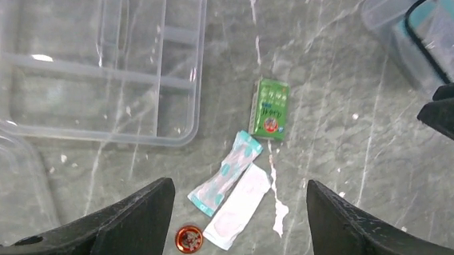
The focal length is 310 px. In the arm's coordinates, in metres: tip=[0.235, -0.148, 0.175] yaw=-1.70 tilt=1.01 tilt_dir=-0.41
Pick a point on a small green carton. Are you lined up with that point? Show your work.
Small green carton: pixel (267, 122)
Going straight down, the gripper lands at: (187, 181)
Error right in the picture ≈ 0.073 m
Error up in the picture ≈ 0.058 m
Picture right, in the arm's axes = (cos(yaw), sin(yaw)) = (cos(-1.70), sin(-1.70)) = (-0.129, -0.992)
Picture up, in the arm's axes = (-sin(yaw), cos(yaw)) = (0.992, -0.129)
Move = error right × picture right + error up × picture up = 0.073 × (-0.129, -0.992) + 0.058 × (0.992, -0.129) = (0.048, -0.080) m
New position = tip + move = (0.235, -0.148) + (0.048, -0.080) = (0.283, -0.228) m
Distance to move = √(0.048² + (-0.080)²) = 0.093 m
Lined up (within 0.02 m)? 0.093 ≥ 0.02, so no
